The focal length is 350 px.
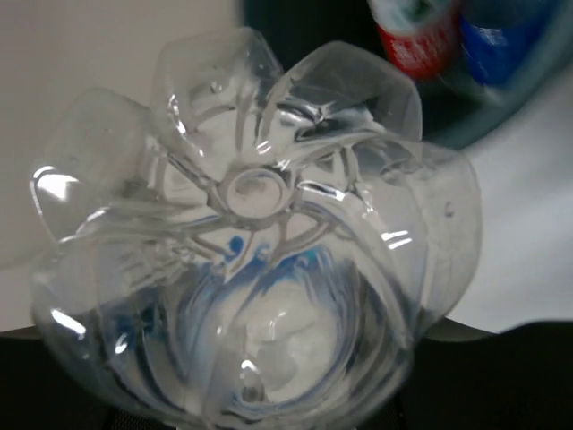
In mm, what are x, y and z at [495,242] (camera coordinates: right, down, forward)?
(245, 26, 408)

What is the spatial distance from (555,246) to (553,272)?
0.097 ft

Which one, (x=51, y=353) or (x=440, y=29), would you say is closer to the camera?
(x=51, y=353)

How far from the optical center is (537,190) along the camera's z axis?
36.2 centimetres

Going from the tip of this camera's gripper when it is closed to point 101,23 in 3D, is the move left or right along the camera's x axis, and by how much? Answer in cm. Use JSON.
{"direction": "left", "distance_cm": 23.8}

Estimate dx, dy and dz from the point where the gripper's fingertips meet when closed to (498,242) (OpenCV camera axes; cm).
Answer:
(25.3, 0.9, 25.6)

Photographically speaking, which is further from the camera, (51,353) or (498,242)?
(498,242)

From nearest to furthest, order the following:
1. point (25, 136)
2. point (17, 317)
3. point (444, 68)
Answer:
point (444, 68) < point (25, 136) < point (17, 317)

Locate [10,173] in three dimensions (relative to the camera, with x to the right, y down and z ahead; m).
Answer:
(-0.494, -0.084, 0.619)

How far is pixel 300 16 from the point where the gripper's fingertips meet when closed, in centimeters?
22.9

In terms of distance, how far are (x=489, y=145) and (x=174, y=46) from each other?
473 millimetres

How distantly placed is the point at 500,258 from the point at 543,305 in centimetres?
6.5

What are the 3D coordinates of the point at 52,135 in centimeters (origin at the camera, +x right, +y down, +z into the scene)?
(-39.4, -14.2, 58.3)

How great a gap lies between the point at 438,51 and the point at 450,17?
2.5 centimetres

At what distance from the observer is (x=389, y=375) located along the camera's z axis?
2.88 inches

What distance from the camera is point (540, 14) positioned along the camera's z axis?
22.3cm

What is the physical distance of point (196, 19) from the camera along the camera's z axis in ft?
1.72

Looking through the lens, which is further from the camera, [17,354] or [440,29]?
[440,29]

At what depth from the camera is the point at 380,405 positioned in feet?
0.27

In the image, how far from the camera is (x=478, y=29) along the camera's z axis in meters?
0.25

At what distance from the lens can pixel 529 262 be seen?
387 mm

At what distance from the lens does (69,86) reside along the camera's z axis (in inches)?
20.50

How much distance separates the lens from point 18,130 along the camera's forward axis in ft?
1.79

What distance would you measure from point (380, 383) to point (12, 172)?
756 millimetres

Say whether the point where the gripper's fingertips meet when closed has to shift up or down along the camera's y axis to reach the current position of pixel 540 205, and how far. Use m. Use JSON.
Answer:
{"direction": "up", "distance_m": 0.032}

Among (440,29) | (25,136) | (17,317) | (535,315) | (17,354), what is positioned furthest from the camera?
(17,317)

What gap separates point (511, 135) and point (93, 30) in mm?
529
